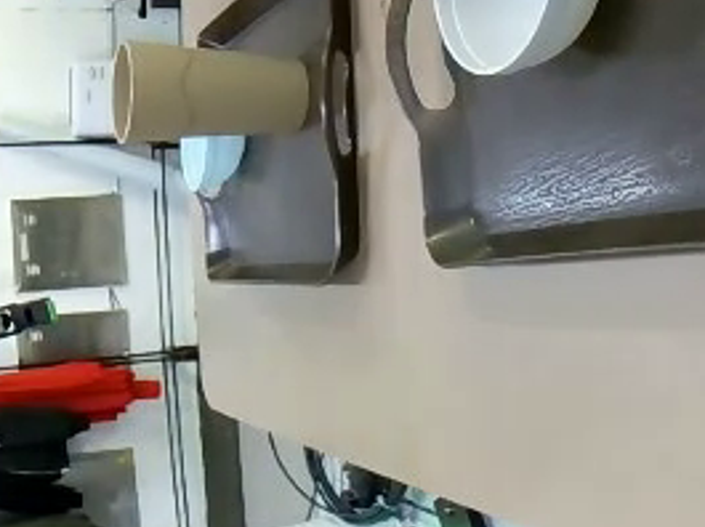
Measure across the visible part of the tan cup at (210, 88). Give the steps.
Real size ≈ 6.9 cm
Endpoints: (210, 51), (210, 134)
Size in the image = 134 - 51 = 83 px
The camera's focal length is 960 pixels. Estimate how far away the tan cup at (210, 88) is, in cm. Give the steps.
Distance from the camera = focal length · real size / size in the image = 960 · 6.9 / 83 = 79.8 cm
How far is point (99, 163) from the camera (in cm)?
427.7
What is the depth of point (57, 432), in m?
4.138
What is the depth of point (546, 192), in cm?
52.0
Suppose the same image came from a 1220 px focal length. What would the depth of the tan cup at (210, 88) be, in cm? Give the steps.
Distance from the camera = focal length · real size / size in the image = 1220 · 6.9 / 83 = 101.4 cm
